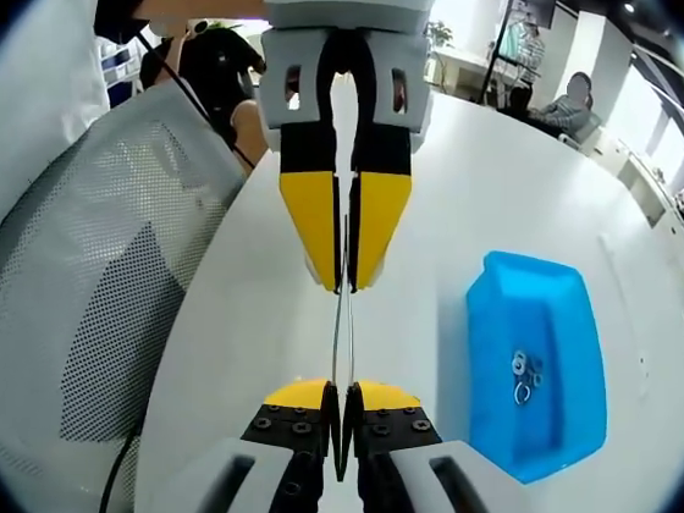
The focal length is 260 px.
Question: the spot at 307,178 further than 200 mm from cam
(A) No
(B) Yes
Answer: (A)

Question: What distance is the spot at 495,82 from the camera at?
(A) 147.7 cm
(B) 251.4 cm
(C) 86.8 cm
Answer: (A)

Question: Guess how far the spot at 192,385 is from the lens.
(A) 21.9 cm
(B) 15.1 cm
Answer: (B)

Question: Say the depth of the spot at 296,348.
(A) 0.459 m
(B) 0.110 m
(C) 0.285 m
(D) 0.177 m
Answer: (D)

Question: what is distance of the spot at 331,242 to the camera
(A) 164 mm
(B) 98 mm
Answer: (B)

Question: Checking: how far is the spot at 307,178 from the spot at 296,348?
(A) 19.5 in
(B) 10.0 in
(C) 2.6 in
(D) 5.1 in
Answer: (D)

